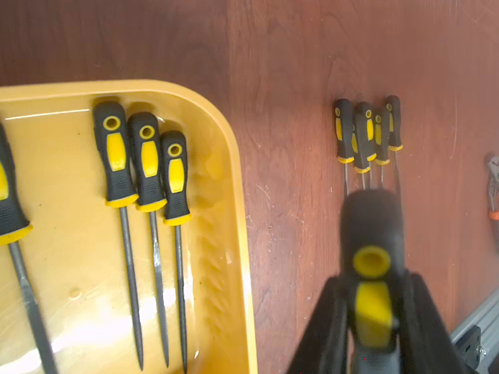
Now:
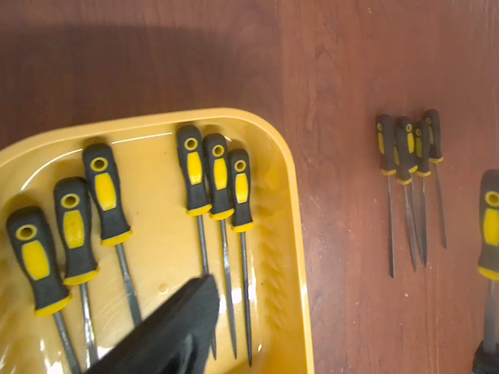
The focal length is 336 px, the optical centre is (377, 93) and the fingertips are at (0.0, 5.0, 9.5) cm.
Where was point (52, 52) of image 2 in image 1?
out of view
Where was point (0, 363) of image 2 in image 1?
out of view
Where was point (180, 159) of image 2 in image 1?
[98, 140]
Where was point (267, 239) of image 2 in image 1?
[206, 233]
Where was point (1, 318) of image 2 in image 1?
out of view
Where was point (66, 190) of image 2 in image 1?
out of view
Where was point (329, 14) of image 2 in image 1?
out of view
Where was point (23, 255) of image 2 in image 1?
out of view
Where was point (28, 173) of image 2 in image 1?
out of view
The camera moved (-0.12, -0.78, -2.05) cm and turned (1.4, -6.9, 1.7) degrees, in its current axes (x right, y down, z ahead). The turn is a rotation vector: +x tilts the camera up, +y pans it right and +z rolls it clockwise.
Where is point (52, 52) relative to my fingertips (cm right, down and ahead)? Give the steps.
In image 1: out of view, so can't triangulate
Estimated depth ≈ 20.7 cm
Right of the camera = (x − centre x) × depth ÷ focal length = (52 − 377) × 20.7 ÷ 336 = -20.0 cm
Down from the camera = (y − centre y) × depth ÷ focal length = (52 − 93) × 20.7 ÷ 336 = -2.5 cm
From the fingertips = (right, down, depth) − fingertips = (-20.0, -2.5, 20.7) − (0.0, 5.0, 9.5) = (-20.0, -7.5, 11.2) cm
Between the fingers? no
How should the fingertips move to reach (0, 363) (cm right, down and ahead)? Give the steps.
In image 1: out of view, so can't triangulate
Estimated depth ≈ 17.4 cm
Right of the camera ≈ -19.7 cm
Down from the camera ≈ 13.2 cm
From the fingertips = (right, down, depth) − fingertips = (-19.7, 13.2, 17.4) − (0.0, 5.0, 9.5) = (-19.7, 8.2, 7.9) cm
Between the fingers? no
